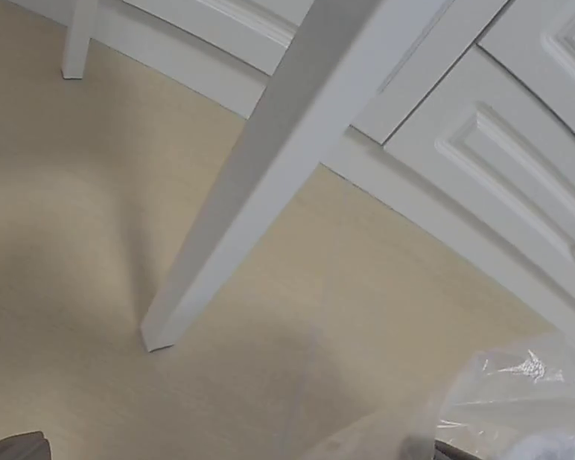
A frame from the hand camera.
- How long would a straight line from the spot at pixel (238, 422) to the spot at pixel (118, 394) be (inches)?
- 4.2 inches
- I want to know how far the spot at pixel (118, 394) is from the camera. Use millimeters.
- 274 millimeters
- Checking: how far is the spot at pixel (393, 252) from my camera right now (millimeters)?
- 552 millimeters
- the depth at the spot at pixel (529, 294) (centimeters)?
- 65.2 centimeters
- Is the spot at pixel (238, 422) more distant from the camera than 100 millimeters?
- yes
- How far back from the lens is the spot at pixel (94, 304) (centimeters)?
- 30.4 centimeters
